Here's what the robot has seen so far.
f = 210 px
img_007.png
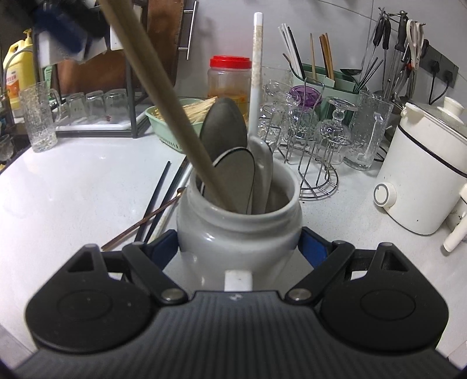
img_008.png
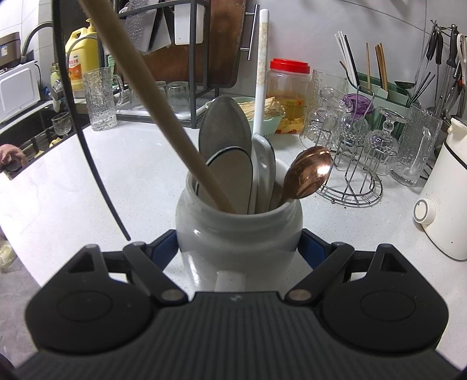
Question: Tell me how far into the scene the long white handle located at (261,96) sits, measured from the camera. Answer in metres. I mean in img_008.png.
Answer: 0.145

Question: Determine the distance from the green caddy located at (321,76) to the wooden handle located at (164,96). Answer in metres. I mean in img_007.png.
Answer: 0.481

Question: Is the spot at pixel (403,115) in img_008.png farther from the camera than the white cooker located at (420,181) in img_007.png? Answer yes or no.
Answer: Yes.

